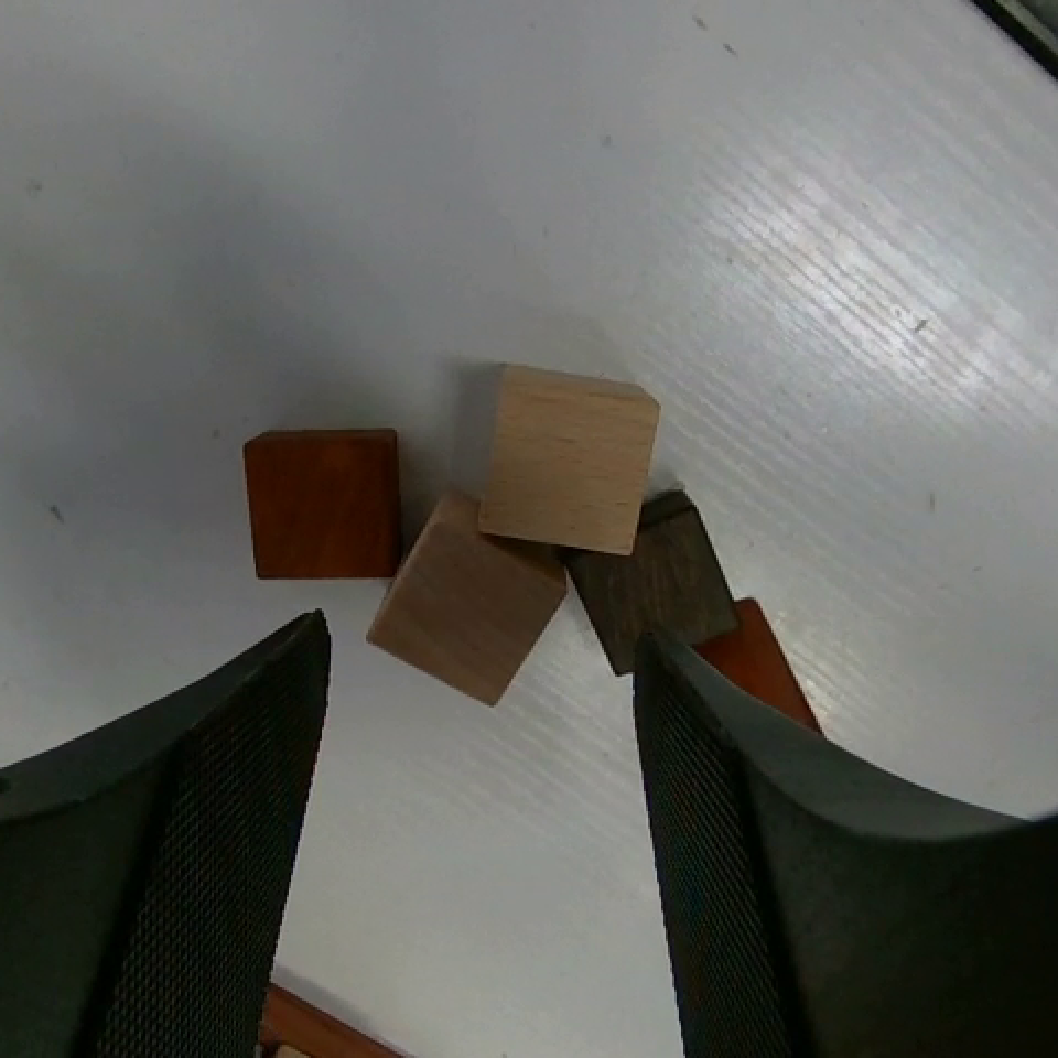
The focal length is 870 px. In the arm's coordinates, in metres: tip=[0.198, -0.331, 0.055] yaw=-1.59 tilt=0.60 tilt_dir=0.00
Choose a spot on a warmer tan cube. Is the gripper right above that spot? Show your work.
Warmer tan cube: pixel (468, 598)
Spot straight below the gripper: (484, 598)
Error right in the picture: about -0.003 m
Error up in the picture: about 0.000 m
Picture right, in the arm's axes = (cos(yaw), sin(yaw)) = (cos(-1.59), sin(-1.59)) = (-0.019, -1.000)
Picture up, in the arm's axes = (-sin(yaw), cos(yaw)) = (1.000, -0.019)
Move = error right * picture right + error up * picture up = -0.003 * (-0.019, -1.000) + 0.000 * (1.000, -0.019) = (0.000, 0.003) m
New position = tip + move = (0.198, -0.331) + (0.000, 0.003) = (0.198, -0.328) m
Length of the move = sqrt(0.000^2 + 0.003^2) = 0.003 m
Lined up (within 0.02 m)? 0.003 < 0.02, so yes
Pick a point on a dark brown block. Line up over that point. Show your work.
Dark brown block: pixel (653, 583)
Spot straight below the gripper: (484, 598)
Error right in the picture: about 0.035 m
Error up in the picture: about -0.002 m
Picture right, in the arm's axes = (cos(yaw), sin(yaw)) = (cos(-1.59), sin(-1.59)) = (-0.019, -1.000)
Picture up, in the arm's axes = (-sin(yaw), cos(yaw)) = (1.000, -0.019)
Move = error right * picture right + error up * picture up = 0.035 * (-0.019, -1.000) + (-0.002) * (1.000, -0.019) = (-0.003, -0.035) m
New position = tip + move = (0.198, -0.331) + (-0.003, -0.035) = (0.195, -0.366) m
Length of the move = sqrt((-0.003)^2 + (-0.035)^2) = 0.035 m
Lined up before the move (within 0.02 m)? 0.035 >= 0.02, so no
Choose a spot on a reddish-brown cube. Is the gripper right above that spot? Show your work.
Reddish-brown cube: pixel (322, 503)
Spot straight below the gripper: (484, 598)
Error right in the picture: about -0.033 m
Error up in the picture: about 0.014 m
Picture right, in the arm's axes = (cos(yaw), sin(yaw)) = (cos(-1.59), sin(-1.59)) = (-0.019, -1.000)
Picture up, in the arm's axes = (-sin(yaw), cos(yaw)) = (1.000, -0.019)
Move = error right * picture right + error up * picture up = -0.033 * (-0.019, -1.000) + 0.014 * (1.000, -0.019) = (0.015, 0.033) m
New position = tip + move = (0.198, -0.331) + (0.015, 0.033) = (0.213, -0.298) m
Length of the move = sqrt(0.015^2 + 0.033^2) = 0.036 m
Lined up (within 0.02 m)? 0.036 >= 0.02, so no
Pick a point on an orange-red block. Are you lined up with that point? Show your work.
Orange-red block: pixel (763, 664)
Spot straight below the gripper: (484, 598)
Error right in the picture: about 0.060 m
Error up in the picture: about -0.022 m
Picture right, in the arm's axes = (cos(yaw), sin(yaw)) = (cos(-1.59), sin(-1.59)) = (-0.019, -1.000)
Picture up, in the arm's axes = (-sin(yaw), cos(yaw)) = (1.000, -0.019)
Move = error right * picture right + error up * picture up = 0.060 * (-0.019, -1.000) + (-0.022) * (1.000, -0.019) = (-0.023, -0.060) m
New position = tip + move = (0.198, -0.331) + (-0.023, -0.060) = (0.175, -0.391) m
Length of the move = sqrt((-0.023)^2 + (-0.060)^2) = 0.064 m
Lined up (within 0.02 m)? 0.064 >= 0.02, so no
